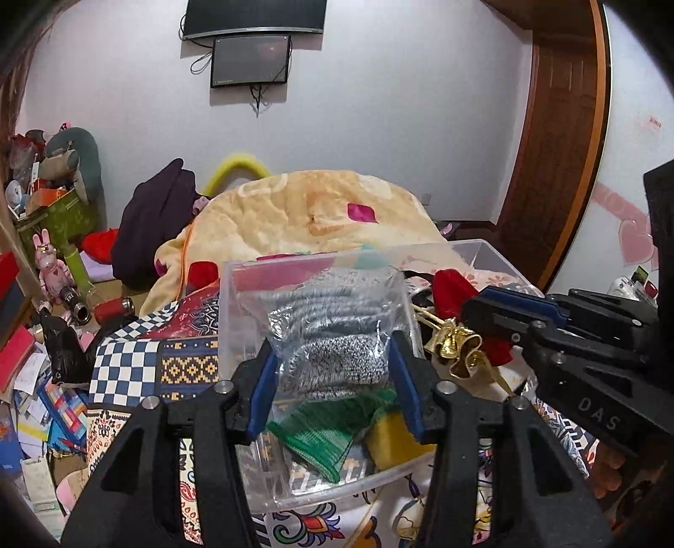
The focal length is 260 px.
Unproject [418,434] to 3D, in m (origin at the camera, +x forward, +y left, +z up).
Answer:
(0.065, -0.025, -0.049)

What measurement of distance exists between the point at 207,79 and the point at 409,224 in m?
1.263

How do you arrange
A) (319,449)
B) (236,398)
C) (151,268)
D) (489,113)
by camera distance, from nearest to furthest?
(236,398)
(319,449)
(151,268)
(489,113)

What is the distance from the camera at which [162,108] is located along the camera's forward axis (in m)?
0.943

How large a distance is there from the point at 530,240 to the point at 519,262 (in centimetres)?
22.9

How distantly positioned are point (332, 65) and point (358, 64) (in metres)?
0.150

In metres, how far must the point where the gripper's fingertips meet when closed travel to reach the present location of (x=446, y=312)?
0.073

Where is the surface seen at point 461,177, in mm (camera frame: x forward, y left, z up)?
(1790, -981, 749)

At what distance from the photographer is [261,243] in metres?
0.614

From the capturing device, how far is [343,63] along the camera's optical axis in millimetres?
1101

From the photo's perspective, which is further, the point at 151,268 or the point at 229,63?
the point at 229,63

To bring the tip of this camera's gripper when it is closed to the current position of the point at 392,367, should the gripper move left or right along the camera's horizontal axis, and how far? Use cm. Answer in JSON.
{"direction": "right", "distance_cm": 2.3}

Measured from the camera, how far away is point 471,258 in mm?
257

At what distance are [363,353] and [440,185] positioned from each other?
196.9 cm

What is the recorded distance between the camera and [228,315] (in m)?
0.144

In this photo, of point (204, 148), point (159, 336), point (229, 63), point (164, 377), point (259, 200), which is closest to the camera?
point (164, 377)

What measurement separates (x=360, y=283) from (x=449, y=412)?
89 millimetres

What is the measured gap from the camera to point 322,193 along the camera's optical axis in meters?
0.715

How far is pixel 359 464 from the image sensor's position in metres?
0.143

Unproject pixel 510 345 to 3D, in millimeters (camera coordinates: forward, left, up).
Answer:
(119, -98, -42)

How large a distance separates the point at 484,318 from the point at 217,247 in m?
0.572

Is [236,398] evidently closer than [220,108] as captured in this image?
Yes

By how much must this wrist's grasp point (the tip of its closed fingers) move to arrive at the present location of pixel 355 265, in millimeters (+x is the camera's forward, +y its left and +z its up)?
(81, -15, 40)

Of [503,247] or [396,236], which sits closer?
[396,236]

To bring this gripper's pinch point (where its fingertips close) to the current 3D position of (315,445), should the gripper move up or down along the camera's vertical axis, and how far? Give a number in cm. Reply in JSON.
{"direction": "down", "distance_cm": 6.6}

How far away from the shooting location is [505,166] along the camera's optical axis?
1.842 metres

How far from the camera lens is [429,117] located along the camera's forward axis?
1.428 meters
